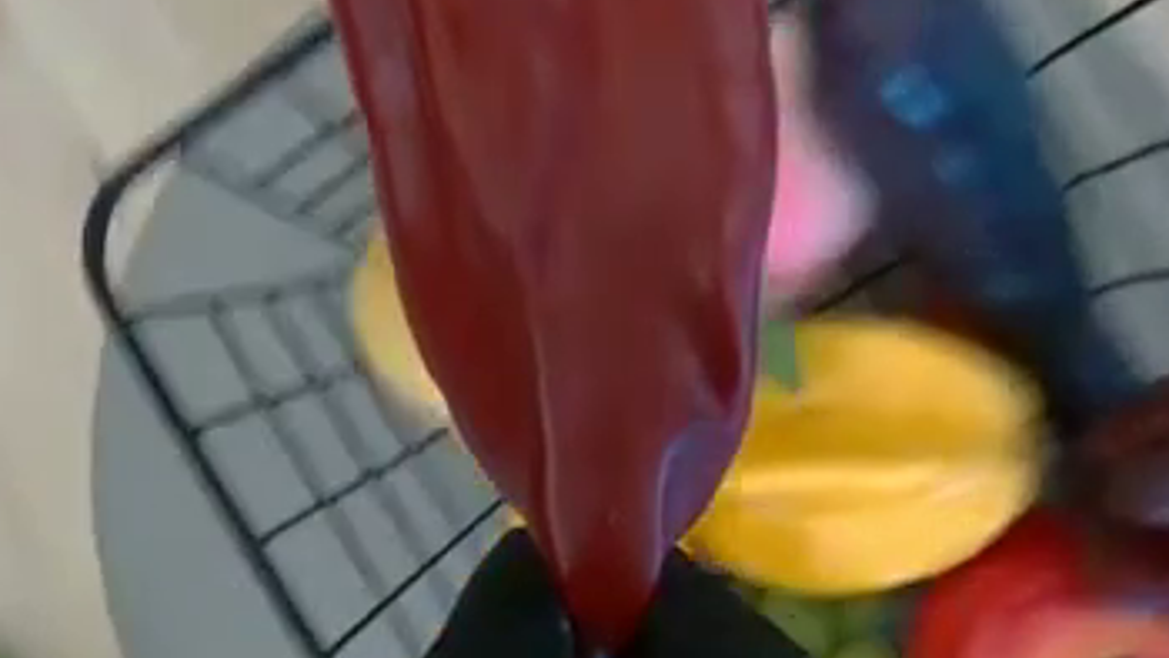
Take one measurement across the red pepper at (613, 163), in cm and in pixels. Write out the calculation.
True size ≈ 3.3 cm
Endpoints: (387, 230), (775, 116)
Size in the image = √((775 - 387)² + (230 - 116)²) = 404 px
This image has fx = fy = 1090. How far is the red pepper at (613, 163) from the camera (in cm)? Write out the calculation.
Distance = focal length · true size / size in the image = 1090 · 3.3 / 404 = 8.9 cm
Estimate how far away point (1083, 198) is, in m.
0.311
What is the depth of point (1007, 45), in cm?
22.7
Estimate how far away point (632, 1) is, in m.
0.083
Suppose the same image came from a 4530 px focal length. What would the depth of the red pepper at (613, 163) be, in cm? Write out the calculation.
Distance = focal length · true size / size in the image = 4530 · 3.3 / 404 = 37.0 cm
